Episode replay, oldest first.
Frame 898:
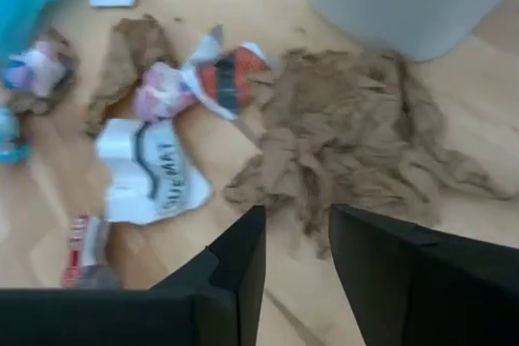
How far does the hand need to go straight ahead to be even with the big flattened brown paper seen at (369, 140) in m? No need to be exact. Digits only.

0.13

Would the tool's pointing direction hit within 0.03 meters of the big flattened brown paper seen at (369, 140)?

Nope

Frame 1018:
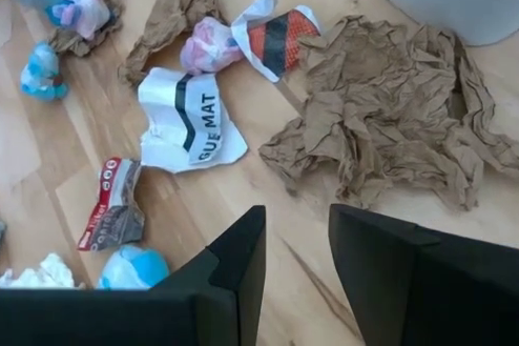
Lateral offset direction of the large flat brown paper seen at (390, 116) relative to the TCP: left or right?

right

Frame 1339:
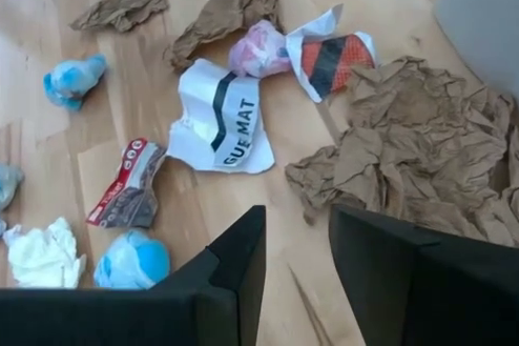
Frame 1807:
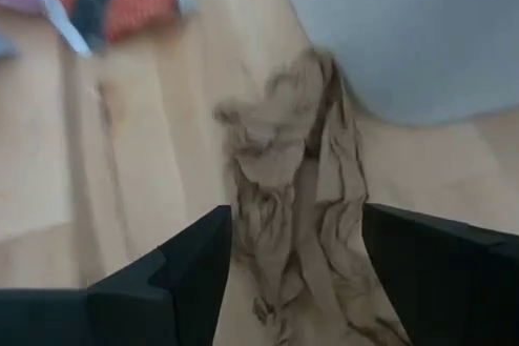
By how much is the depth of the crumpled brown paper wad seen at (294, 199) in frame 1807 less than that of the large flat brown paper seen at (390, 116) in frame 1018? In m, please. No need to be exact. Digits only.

0.12

